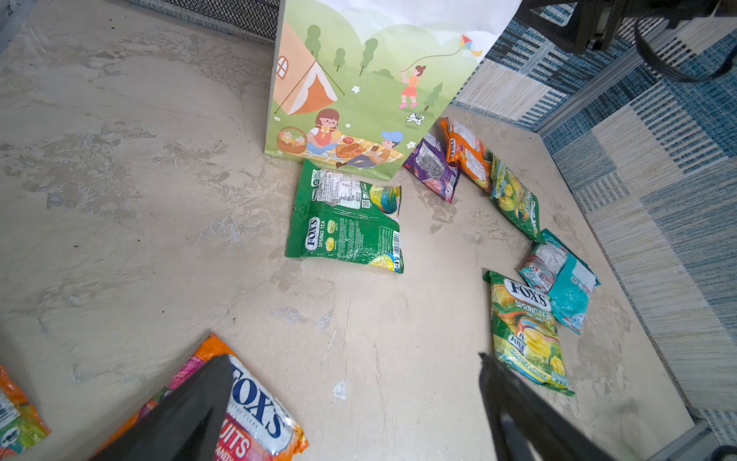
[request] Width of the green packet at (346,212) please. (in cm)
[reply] 15.1
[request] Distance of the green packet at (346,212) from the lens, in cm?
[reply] 36.0
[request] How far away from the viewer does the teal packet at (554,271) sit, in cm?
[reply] 48.9
